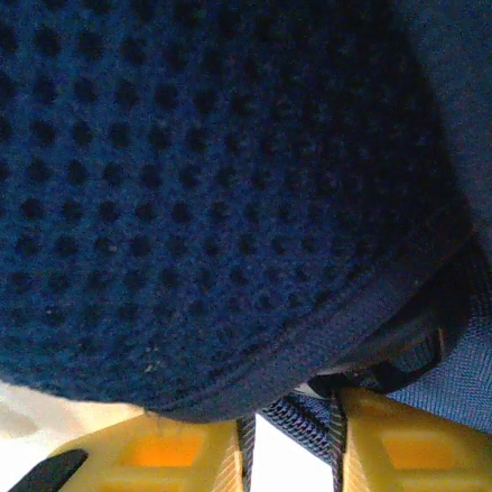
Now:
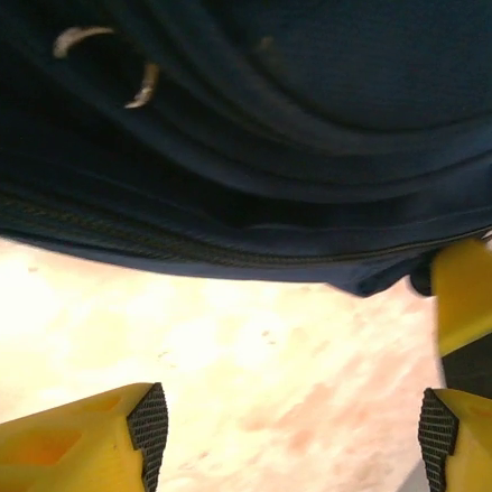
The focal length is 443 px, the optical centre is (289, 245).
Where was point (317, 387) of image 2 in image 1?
out of view
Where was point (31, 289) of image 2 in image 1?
out of view
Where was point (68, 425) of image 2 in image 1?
on the gripper
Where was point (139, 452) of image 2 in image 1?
on the gripper
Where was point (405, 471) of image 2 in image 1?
out of view
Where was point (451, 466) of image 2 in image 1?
on the gripper
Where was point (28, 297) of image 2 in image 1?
out of view
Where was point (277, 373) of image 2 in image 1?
out of view
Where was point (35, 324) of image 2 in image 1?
out of view
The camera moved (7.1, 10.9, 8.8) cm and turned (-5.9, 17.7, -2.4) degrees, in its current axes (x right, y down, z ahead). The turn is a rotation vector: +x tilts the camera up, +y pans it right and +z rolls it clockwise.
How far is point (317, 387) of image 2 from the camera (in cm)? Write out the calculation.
Same point in image 1: out of view, so can't triangulate
Depth by eye: about 26.7 cm
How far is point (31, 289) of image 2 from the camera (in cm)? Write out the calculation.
Same point in image 1: out of view, so can't triangulate
Depth by eye: about 12.2 cm
